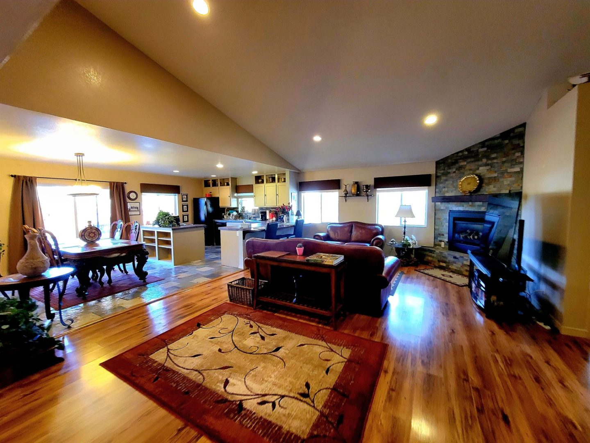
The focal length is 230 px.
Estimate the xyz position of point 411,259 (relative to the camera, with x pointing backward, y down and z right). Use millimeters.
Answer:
(-5273, 875, 2662)

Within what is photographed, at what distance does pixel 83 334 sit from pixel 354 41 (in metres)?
4.28

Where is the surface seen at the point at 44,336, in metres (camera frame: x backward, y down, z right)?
(-2.02, 1.00, -2.19)

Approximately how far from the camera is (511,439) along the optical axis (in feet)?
4.28

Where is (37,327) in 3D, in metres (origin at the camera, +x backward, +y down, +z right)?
(-2.04, 0.93, -2.27)

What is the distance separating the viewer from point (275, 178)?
686cm

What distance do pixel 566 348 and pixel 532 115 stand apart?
3205mm

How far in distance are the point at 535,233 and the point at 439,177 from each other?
8.27ft

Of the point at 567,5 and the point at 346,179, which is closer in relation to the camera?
the point at 567,5

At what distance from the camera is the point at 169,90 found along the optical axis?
337 centimetres

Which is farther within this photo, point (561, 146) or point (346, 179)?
point (346, 179)

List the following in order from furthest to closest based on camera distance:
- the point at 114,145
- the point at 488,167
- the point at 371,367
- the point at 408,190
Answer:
the point at 408,190, the point at 488,167, the point at 114,145, the point at 371,367

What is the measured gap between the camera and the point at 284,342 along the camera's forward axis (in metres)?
2.27

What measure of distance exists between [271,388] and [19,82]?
3459mm

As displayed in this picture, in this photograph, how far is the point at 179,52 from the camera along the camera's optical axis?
2965mm

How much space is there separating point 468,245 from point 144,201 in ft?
26.9

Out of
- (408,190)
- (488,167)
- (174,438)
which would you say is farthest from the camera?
(408,190)

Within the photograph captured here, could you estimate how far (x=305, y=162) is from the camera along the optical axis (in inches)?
247

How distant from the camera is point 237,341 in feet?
7.55

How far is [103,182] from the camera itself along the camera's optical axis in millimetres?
5797

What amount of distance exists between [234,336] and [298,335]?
658mm

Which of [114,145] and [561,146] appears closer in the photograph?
[561,146]

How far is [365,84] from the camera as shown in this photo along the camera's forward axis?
3.19m
